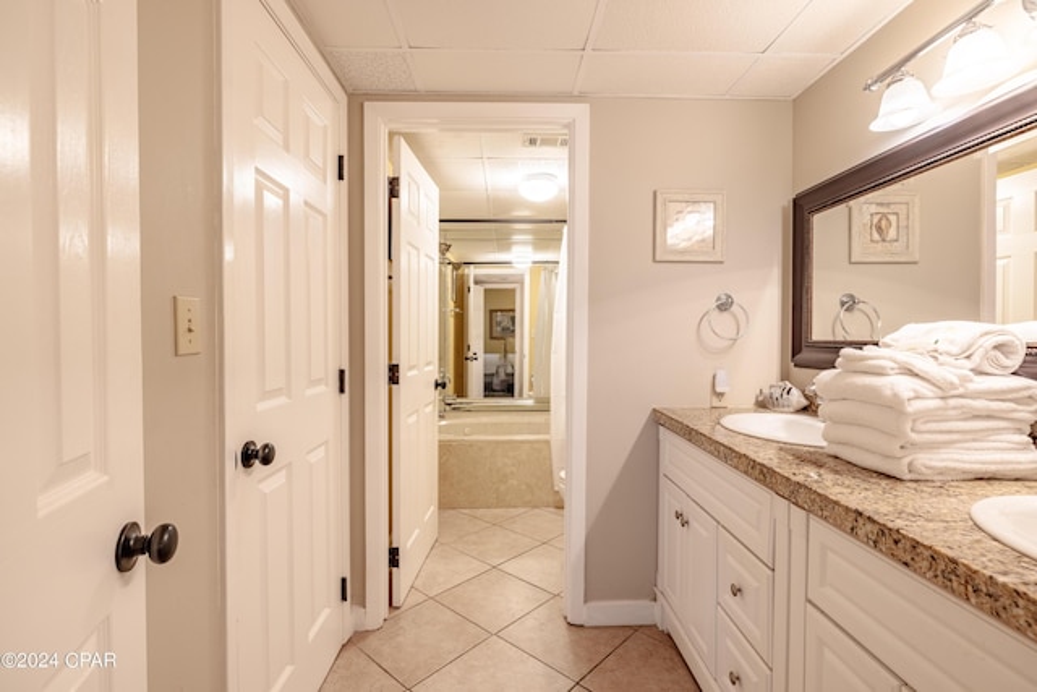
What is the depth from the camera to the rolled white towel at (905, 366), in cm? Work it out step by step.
Edges: (839, 353), (972, 380)
Actual size parallel to the image plane ≈ 29.0 cm
Apparent size = sqrt((972 - 839)^2 + (380 - 353)^2) = 136 px
Focal length ≈ 440 px
Distance = focal length * actual size / apparent size = 440 * 29.0 / 136 = 93.8 cm
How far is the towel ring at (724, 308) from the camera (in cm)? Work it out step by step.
Edges: (706, 309), (747, 330)
Actual size parallel to the image plane ≈ 19.2 cm
Apparent size = sqrt((747 - 706)^2 + (330 - 309)^2) = 46 px
Distance = focal length * actual size / apparent size = 440 * 19.2 / 46 = 183.7 cm
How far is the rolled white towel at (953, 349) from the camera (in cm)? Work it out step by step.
Edges: (882, 337), (1025, 356)
Actual size parallel to the image plane ≈ 31.9 cm
Apparent size = sqrt((1025 - 882)^2 + (356 - 337)^2) = 144 px
Distance = focal length * actual size / apparent size = 440 * 31.9 / 144 = 97.5 cm
